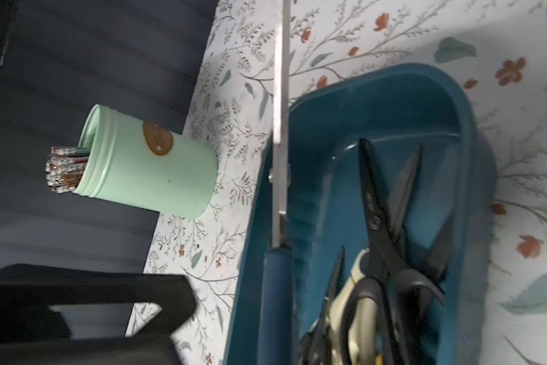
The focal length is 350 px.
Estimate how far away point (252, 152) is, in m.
0.427
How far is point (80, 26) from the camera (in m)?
0.552
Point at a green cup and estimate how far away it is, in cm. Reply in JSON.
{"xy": [153, 170], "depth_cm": 43.1}
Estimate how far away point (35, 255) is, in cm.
57.2
